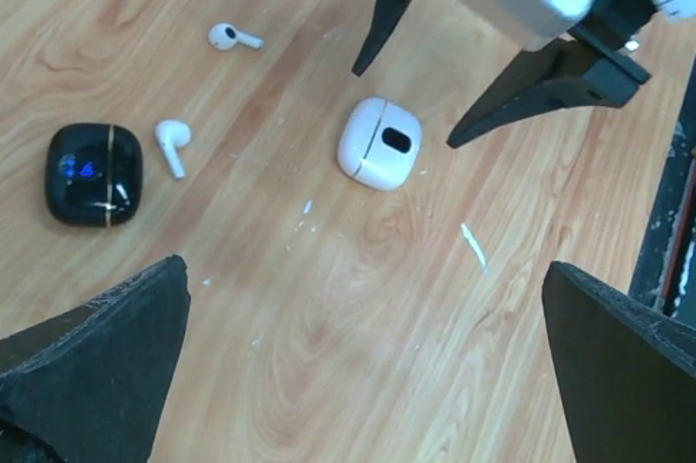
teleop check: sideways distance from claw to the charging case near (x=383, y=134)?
right by 0.8 cm
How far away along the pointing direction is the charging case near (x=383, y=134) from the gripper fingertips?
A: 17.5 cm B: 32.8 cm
A
